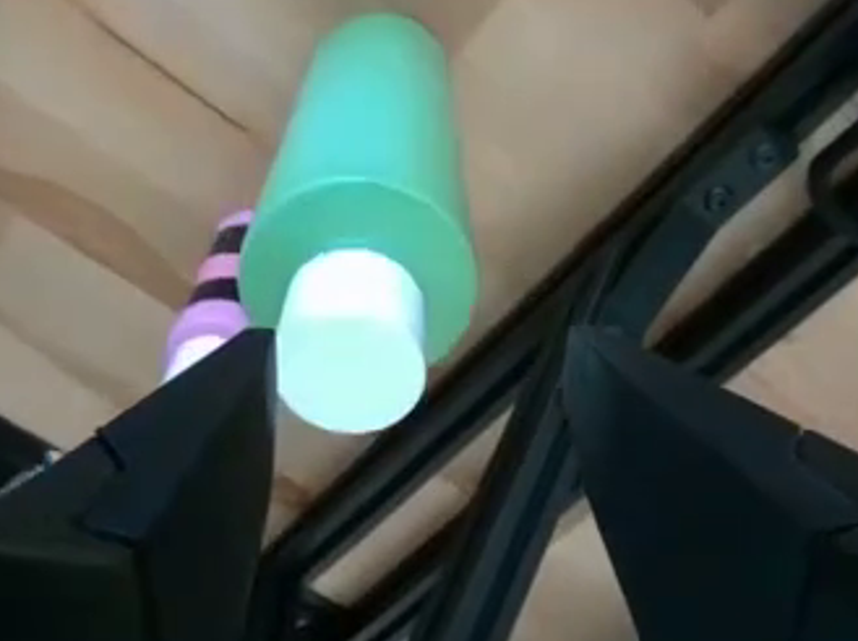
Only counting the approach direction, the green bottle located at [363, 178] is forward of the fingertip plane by 6 cm.
